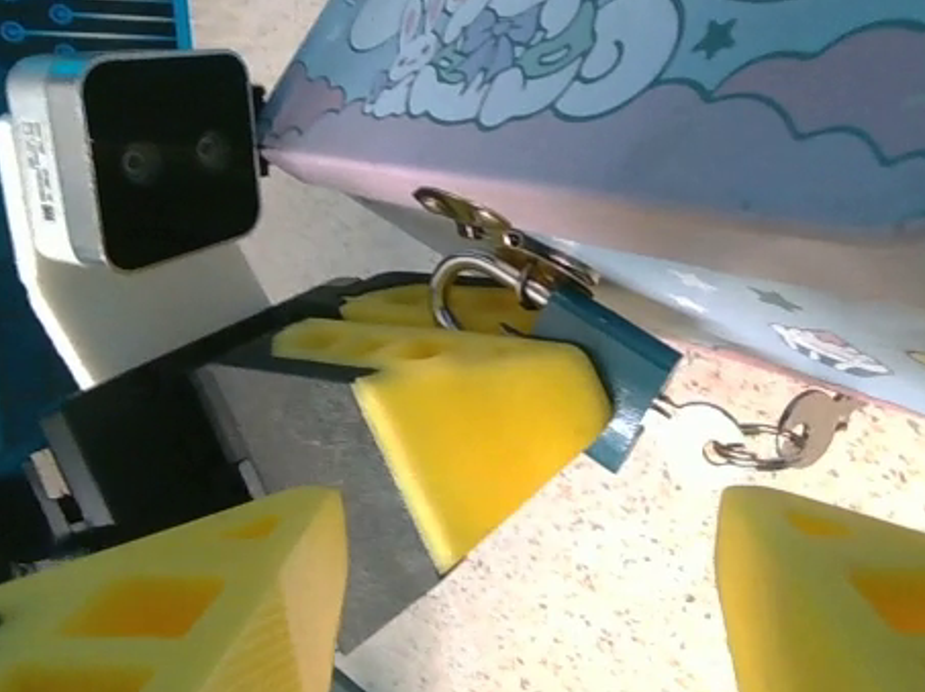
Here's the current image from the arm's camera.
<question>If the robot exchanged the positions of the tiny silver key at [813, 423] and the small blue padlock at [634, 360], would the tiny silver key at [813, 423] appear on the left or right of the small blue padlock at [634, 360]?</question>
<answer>left</answer>
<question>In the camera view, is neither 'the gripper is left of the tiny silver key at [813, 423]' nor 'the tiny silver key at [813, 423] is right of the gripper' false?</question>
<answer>yes</answer>
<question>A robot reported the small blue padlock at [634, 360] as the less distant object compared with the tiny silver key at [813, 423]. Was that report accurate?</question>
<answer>yes</answer>
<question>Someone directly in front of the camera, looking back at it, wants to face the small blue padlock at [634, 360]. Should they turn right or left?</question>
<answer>left</answer>
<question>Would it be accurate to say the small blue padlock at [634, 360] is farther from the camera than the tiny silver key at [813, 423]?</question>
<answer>no</answer>
